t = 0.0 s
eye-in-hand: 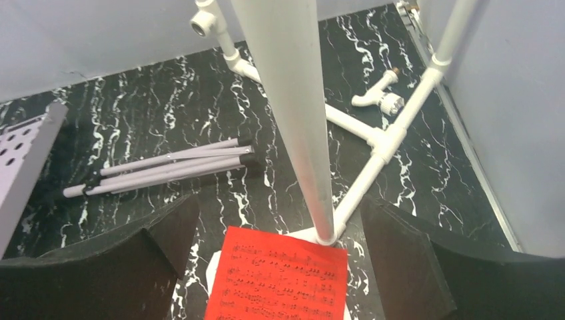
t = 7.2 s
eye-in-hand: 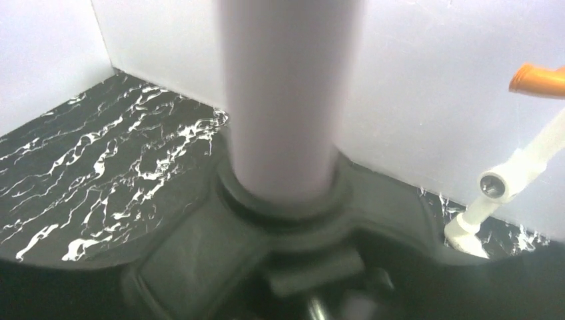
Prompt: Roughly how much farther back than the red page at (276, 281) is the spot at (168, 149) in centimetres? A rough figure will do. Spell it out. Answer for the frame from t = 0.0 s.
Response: fourteen centimetres

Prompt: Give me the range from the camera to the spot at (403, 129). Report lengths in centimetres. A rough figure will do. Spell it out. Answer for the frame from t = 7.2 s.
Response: forty-seven centimetres

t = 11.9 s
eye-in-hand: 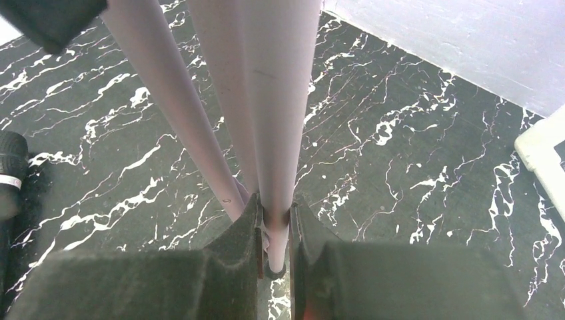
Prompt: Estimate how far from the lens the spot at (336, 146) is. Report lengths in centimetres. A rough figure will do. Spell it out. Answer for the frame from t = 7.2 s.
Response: fifty-four centimetres

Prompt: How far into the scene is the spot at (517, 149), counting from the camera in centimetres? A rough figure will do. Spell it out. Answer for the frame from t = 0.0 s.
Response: forty centimetres

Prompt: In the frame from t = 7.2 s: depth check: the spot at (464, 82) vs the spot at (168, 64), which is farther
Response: the spot at (168, 64)

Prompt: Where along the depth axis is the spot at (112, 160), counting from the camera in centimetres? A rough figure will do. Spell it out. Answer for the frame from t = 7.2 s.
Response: forty-seven centimetres

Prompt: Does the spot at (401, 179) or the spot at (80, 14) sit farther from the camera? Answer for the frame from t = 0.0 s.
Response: the spot at (80, 14)

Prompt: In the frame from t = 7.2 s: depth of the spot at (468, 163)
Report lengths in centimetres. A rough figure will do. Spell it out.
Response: forty-six centimetres

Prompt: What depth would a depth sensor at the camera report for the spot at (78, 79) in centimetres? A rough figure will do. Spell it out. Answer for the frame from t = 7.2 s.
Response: sixty centimetres

